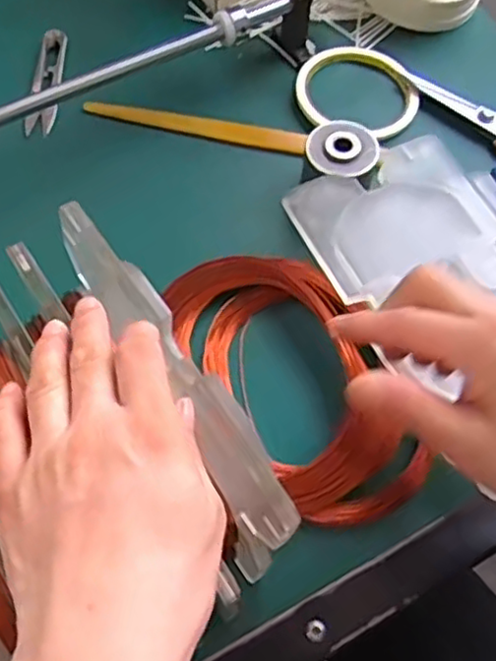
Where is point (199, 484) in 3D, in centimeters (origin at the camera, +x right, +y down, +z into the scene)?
(-1.7, 5.4, 23.6)

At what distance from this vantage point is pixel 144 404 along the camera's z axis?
0.244 metres

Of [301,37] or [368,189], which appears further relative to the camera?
[301,37]

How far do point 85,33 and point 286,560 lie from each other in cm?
44.3

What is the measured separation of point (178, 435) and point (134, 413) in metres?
0.018

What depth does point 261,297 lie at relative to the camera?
430 millimetres

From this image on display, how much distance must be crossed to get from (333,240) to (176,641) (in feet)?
0.896

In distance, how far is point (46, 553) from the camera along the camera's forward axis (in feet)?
0.713

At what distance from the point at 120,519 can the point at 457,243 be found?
286 mm

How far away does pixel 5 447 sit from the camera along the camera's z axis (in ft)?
0.832

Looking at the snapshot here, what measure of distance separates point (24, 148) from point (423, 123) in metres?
0.299

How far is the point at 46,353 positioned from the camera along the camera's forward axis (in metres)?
0.276

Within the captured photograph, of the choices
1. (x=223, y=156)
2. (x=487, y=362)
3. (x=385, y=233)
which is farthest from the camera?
(x=223, y=156)

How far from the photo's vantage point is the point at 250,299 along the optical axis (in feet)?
1.407

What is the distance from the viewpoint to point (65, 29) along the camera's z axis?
1.833 ft

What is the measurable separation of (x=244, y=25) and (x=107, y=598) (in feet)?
1.367

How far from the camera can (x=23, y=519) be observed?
0.231m

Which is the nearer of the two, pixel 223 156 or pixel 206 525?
pixel 206 525

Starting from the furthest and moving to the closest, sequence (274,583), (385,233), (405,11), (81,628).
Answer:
(405,11) > (385,233) > (274,583) > (81,628)

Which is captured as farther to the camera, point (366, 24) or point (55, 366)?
point (366, 24)

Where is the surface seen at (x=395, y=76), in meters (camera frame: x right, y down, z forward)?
(0.116, -0.200, 0.541)

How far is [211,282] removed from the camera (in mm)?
432

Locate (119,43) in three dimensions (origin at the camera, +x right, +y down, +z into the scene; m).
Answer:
(-0.104, -0.233, 0.550)
